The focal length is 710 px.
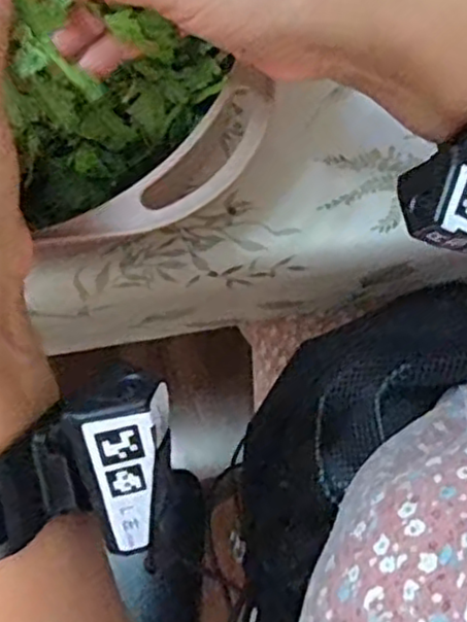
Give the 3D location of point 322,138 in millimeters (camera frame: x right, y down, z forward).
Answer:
(52, -102, 406)

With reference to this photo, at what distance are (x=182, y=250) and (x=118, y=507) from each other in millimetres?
162

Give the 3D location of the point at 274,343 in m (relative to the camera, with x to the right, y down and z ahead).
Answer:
(0.035, 0.025, 0.604)

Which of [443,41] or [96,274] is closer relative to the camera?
[443,41]

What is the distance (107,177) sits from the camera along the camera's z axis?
32.2 centimetres

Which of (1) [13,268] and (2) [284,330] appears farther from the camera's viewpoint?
(2) [284,330]

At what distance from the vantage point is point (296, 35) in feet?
0.771

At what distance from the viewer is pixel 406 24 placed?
0.229 metres

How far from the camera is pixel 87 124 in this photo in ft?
1.034

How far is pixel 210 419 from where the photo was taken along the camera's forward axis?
1.116m

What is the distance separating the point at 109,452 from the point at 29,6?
0.166 metres

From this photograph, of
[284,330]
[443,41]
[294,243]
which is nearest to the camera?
[443,41]

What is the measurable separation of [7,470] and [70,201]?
0.125 metres

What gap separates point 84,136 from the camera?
0.316m

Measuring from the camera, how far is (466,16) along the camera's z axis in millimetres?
232

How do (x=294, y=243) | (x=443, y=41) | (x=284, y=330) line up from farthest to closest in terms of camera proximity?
(x=284, y=330), (x=294, y=243), (x=443, y=41)

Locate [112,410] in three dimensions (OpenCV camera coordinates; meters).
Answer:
(-0.040, 0.033, 0.249)

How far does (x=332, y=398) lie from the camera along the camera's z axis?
1.518 feet

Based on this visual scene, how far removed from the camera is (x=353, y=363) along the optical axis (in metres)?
0.466

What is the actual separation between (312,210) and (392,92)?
132mm

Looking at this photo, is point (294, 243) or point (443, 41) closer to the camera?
point (443, 41)

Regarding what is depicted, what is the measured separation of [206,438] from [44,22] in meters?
0.903

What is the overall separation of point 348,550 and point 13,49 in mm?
225
